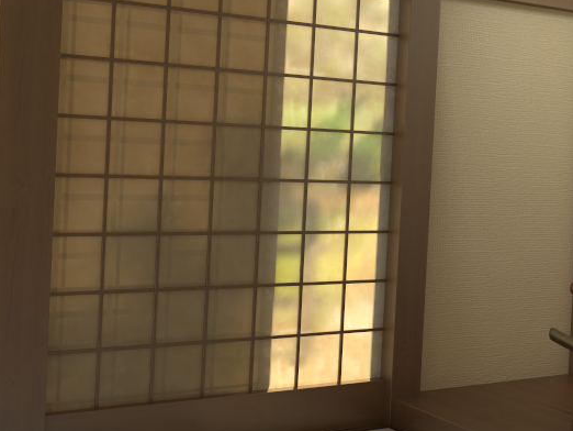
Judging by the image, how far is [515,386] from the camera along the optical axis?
5392mm

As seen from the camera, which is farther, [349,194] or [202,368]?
[349,194]

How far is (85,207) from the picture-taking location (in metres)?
4.14

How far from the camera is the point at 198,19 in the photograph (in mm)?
4332

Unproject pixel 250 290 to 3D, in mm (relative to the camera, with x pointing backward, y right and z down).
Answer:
(-4608, -168, 353)

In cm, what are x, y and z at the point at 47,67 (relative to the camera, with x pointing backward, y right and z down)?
(-390, -97, -60)

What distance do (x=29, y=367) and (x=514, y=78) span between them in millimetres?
3002

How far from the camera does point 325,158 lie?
476 centimetres

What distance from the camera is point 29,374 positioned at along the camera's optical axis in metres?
3.99

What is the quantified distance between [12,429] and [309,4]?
7.62 ft

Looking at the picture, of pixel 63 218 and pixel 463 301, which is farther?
pixel 463 301

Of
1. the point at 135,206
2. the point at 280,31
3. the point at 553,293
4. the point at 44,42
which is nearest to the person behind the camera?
the point at 44,42

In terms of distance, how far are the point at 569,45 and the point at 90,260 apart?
3040 millimetres

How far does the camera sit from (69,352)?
4.16 metres

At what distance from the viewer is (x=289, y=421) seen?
473 centimetres

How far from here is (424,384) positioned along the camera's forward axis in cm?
519

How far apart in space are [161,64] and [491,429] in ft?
7.36

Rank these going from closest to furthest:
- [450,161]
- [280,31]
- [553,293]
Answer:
1. [280,31]
2. [450,161]
3. [553,293]

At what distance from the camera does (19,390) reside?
3971mm

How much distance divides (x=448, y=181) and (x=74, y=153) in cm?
205

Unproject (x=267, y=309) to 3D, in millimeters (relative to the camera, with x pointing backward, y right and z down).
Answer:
(-4666, -92, 445)

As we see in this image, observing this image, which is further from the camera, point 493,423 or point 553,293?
point 553,293

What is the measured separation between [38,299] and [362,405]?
181cm
